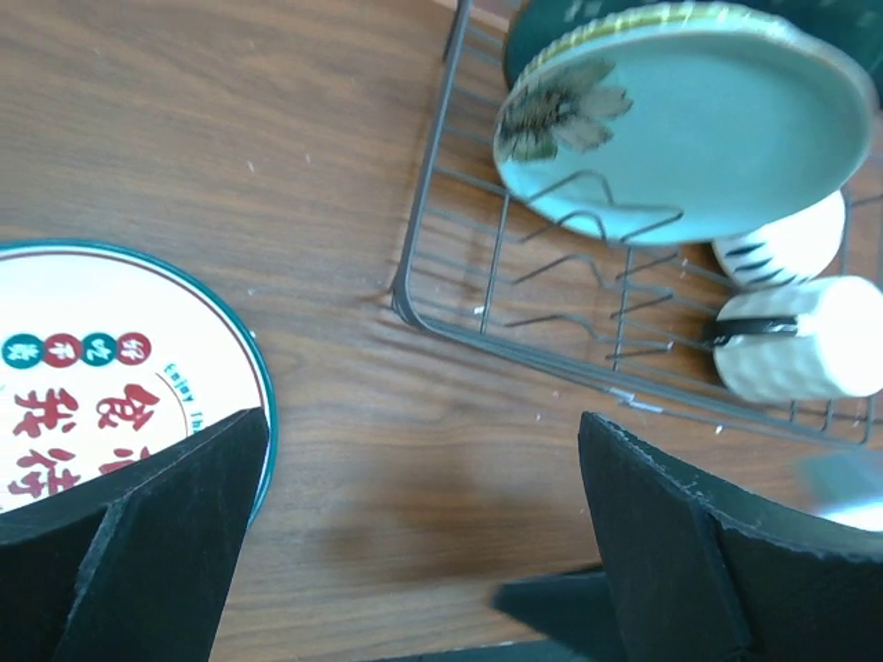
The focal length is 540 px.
To centre the dish rack seen at (604, 316) in the photo, should the camera be panned left or right? Answer in JSON. Answer: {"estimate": "right"}
On a centred gripper, which side is a bumper pad against the pale green flower-marked plate seen at (682, 127) least needed, right or left? Answer in JSON. Answer: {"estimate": "left"}
From which side should air be blown at the white dark-green-rimmed plate seen at (127, 357) to move it away from the photo's middle, right or left? Answer in JSON. Answer: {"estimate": "right"}
